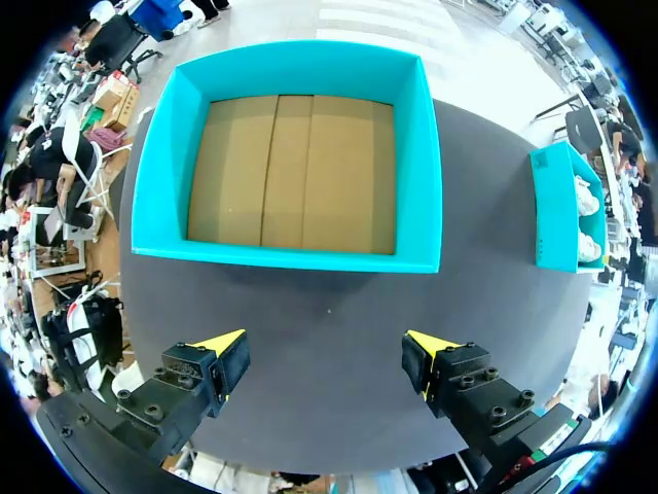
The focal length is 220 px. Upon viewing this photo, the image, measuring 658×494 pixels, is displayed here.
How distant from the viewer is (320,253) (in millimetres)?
297

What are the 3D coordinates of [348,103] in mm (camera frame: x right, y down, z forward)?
(37, -265, 323)

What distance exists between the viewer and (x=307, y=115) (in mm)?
323

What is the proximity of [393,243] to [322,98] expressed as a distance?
0.941 ft

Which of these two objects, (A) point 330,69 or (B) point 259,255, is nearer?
(B) point 259,255

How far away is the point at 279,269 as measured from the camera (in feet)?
1.123

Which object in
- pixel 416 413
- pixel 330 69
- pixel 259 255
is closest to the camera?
pixel 259 255

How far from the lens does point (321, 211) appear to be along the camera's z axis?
33.4 centimetres

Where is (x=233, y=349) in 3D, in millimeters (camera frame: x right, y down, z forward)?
(-42, 44, 85)

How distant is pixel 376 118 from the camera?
32.6 centimetres

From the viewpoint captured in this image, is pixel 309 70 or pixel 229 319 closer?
pixel 309 70

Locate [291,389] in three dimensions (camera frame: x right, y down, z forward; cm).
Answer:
(-6.9, 26.6, 35.7)

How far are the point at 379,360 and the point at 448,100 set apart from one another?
55.4cm

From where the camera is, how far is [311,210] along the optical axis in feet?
1.094

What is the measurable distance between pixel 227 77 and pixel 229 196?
21.5 cm

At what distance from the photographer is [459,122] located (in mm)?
333

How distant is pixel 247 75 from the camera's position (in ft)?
0.829

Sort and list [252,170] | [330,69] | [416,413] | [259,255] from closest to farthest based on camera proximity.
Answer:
[259,255] → [330,69] → [252,170] → [416,413]

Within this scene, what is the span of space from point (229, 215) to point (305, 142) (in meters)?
0.174

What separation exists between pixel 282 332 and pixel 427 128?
14.70 inches

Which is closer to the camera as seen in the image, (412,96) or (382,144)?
(412,96)

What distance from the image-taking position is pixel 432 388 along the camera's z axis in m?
0.070

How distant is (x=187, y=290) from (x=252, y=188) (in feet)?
0.732
